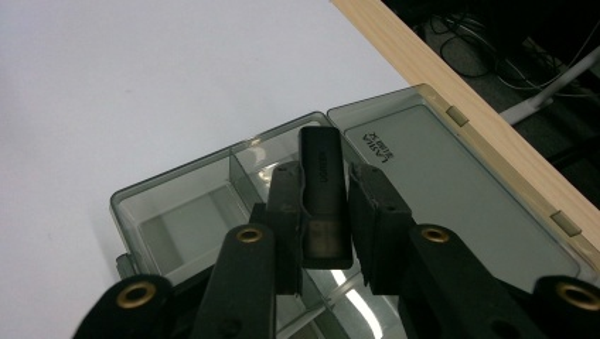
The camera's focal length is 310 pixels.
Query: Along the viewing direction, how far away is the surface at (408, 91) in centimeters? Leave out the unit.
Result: 26.5
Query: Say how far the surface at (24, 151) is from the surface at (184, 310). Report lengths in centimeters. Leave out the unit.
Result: 20.0
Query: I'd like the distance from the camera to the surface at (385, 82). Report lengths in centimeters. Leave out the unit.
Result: 29.0
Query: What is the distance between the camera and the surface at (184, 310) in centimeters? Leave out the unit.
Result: 6.3
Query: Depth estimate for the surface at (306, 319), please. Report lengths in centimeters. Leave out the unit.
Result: 15.3
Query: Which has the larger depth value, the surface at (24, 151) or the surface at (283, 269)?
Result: surface at (24, 151)
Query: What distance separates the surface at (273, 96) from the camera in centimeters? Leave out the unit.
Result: 25.4
